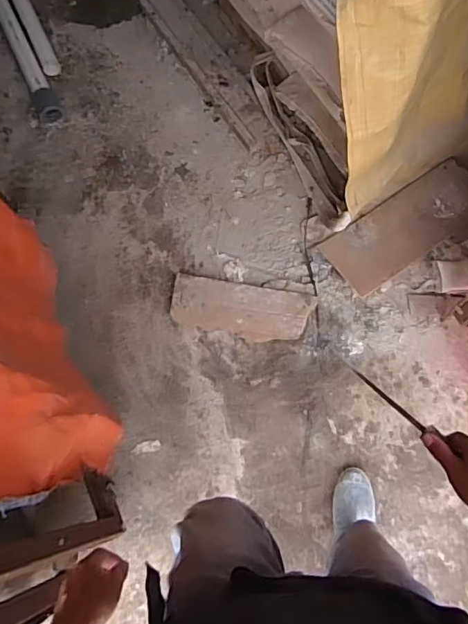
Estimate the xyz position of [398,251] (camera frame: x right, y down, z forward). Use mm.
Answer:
(507, -190, 1470)

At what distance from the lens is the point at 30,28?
1886 mm

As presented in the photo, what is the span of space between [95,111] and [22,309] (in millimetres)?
900

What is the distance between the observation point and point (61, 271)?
163.4cm

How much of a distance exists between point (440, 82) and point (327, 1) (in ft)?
1.113

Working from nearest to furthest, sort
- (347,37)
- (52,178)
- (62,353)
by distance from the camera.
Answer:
1. (347,37)
2. (62,353)
3. (52,178)

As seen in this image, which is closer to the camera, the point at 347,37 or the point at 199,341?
the point at 347,37

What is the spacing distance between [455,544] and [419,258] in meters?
0.737

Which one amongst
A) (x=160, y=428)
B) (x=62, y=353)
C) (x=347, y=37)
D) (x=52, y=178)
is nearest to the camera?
(x=347, y=37)

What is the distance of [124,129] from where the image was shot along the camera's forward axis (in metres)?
1.756

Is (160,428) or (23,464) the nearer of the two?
(23,464)

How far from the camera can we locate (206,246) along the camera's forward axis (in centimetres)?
161.3

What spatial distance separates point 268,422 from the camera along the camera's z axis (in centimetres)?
144.1

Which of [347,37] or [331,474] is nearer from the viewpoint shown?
[347,37]

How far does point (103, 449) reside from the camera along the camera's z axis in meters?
1.259

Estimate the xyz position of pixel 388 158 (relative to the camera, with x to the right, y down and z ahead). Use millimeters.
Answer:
(410, -405, 1230)

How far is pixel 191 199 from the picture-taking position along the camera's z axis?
166.0 cm

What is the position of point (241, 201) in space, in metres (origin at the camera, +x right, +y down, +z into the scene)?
(0.034, -0.376, 1.633)

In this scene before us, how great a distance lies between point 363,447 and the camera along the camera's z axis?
4.517 feet

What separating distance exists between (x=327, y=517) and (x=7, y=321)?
34.80 inches

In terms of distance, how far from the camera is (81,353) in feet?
5.153

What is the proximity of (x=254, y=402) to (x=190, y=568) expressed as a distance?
0.762 meters

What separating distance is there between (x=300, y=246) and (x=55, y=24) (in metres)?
1.345
